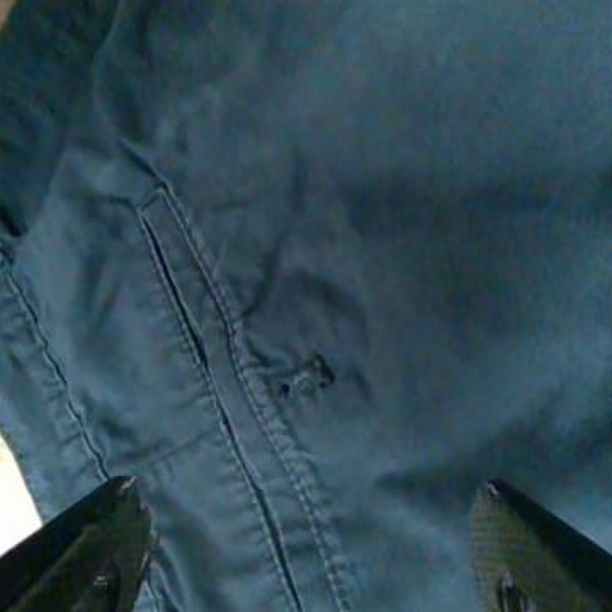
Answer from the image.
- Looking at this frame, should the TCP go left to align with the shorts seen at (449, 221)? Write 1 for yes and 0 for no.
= 0
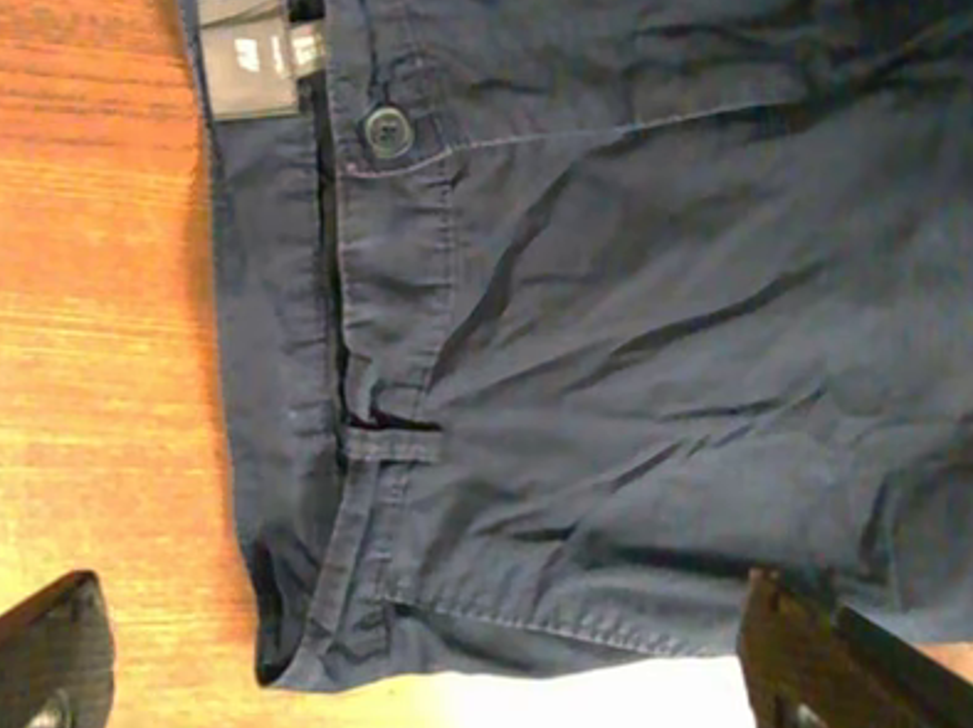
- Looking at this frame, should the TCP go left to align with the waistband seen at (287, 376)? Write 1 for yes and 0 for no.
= 1
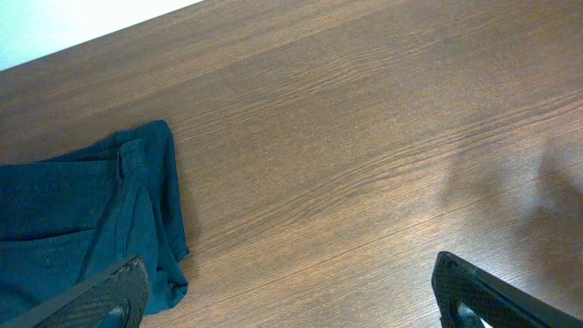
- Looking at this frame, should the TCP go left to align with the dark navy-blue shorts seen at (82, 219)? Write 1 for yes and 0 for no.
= 1
